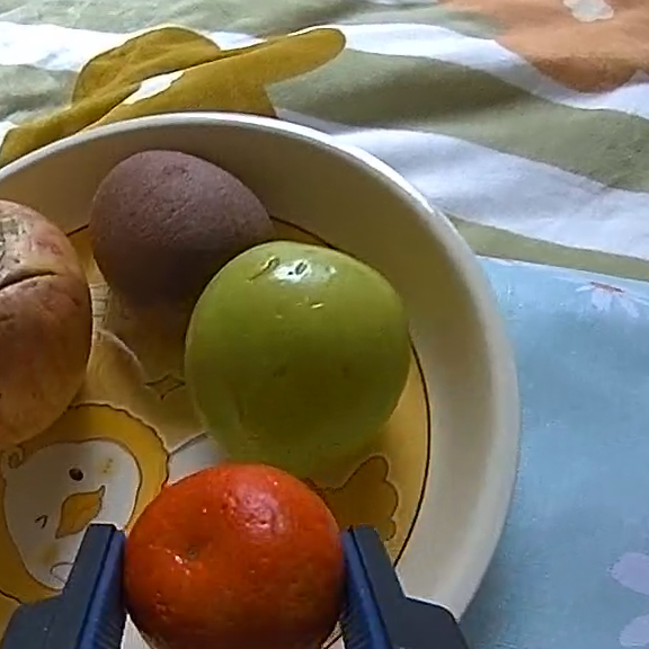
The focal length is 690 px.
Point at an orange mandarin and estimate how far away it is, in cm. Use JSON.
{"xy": [231, 589], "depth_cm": 9.8}
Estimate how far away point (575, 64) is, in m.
0.474
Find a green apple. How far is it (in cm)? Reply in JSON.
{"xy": [298, 358], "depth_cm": 14.8}
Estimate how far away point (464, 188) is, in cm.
45.1
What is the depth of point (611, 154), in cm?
44.2
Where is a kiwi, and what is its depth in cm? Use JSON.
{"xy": [180, 225], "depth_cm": 18.6}
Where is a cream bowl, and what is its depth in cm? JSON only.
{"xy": [488, 379], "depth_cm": 15.6}
